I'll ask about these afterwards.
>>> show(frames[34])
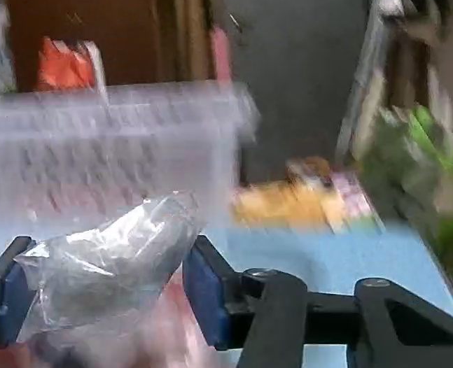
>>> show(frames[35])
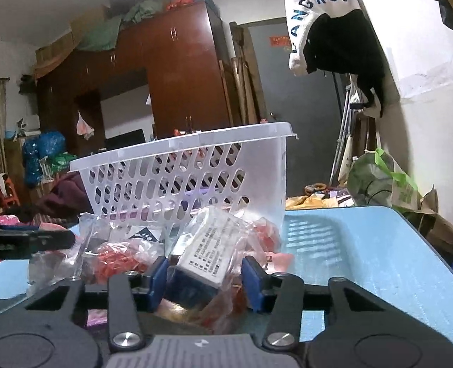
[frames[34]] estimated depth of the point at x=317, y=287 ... 360 millimetres
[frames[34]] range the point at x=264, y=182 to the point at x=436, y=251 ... 1966 millimetres
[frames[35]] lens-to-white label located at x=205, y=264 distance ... 122 millimetres
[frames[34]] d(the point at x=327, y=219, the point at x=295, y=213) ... 90 millimetres
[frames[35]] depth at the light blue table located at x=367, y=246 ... 237 millimetres
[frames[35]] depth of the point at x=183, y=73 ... 2386 millimetres
